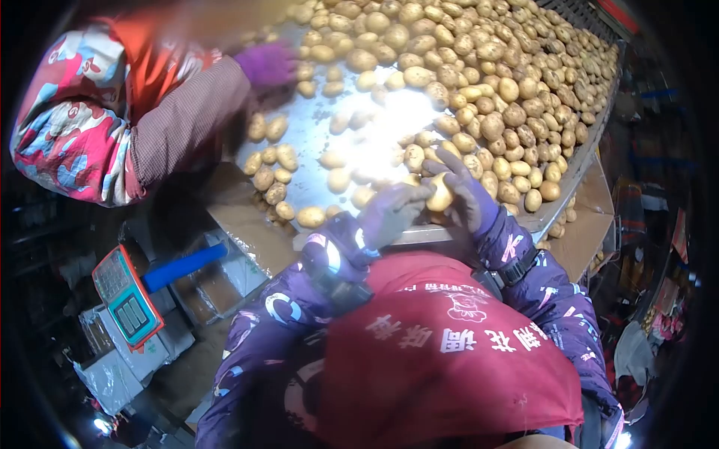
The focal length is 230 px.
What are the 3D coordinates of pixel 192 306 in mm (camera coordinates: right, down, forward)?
(-924, 455, 1027)

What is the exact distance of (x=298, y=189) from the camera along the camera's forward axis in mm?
473

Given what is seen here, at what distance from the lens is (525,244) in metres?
0.270

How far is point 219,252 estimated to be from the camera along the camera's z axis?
80.4 cm

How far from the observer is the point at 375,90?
1.351ft

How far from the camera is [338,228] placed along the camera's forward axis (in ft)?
1.104

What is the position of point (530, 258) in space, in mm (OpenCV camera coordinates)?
(262, 45, 266)

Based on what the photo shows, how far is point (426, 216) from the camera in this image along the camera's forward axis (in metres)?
0.416

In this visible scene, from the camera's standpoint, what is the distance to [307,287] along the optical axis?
0.300 meters

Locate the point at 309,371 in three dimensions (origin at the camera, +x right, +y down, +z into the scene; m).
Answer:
(-0.034, 0.112, 0.152)

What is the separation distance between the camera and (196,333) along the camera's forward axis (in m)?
1.034

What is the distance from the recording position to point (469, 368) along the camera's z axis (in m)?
0.115
